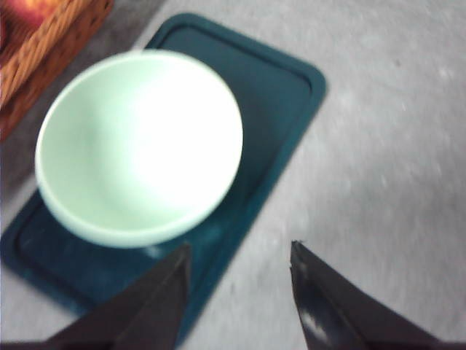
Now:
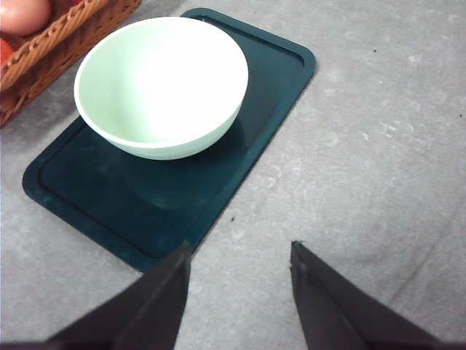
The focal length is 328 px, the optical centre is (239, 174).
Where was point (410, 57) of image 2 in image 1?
[441, 72]
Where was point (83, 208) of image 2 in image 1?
[67, 282]
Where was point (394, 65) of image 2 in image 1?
[420, 83]
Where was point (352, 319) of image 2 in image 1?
on the gripper
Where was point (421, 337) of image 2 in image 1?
on the gripper
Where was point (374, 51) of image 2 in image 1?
[397, 64]
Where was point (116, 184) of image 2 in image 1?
[101, 250]
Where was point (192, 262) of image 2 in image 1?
[189, 344]
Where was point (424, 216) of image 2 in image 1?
[448, 283]
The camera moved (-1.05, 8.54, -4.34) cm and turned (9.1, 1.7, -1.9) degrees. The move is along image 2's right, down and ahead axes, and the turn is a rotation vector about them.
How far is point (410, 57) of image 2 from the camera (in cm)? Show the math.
In image 1: (441, 72)
Lens distortion: small
With the camera's turn undone = (441, 72) rotated by (-9.1, -1.7, 1.9) degrees = (424, 134)
Shift in y = 134 − 57 = 77 px
Pixels from centre = 134 − 174 = -40 px
Depth = (focal length × move down − pixels from centre × move ahead) / shift = (328 × 8.54 − (-40) × (-4.34)) / 77 = (2801.12 − 173.6) / 77 = 2627.52 / 77 = 34.1 cm
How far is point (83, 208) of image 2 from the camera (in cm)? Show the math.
In image 1: (67, 282)
Lens distortion: small
With the camera's turn undone = (67, 282) rotated by (-9.1, -1.7, 1.9) degrees = (37, 339)
Shift in y = 339 − 208 = 131 px
Pixels from centre = 339 − 174 = 165 px
Depth = (focal length × move down − pixels from centre × move ahead) / shift = (328 × 8.54 − 165 × (-4.34)) / 131 = (2801.12 − (-716.1)) / 131 = 3517.22 / 131 = 26.8 cm
